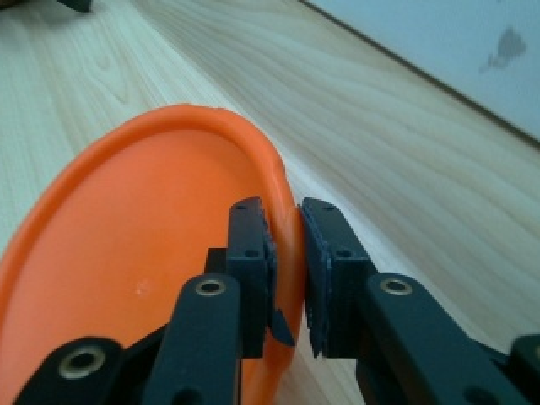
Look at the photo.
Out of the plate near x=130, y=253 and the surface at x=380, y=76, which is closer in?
the plate near x=130, y=253
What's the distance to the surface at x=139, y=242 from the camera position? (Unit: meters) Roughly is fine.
That's 0.16 meters.
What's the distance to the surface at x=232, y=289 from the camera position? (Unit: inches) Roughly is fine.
Close to 3 inches.
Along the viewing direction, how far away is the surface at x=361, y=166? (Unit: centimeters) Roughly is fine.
About 17 centimeters.
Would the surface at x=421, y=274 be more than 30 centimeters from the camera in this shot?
No.
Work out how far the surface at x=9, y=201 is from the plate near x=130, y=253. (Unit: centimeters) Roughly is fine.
10 centimeters or so.
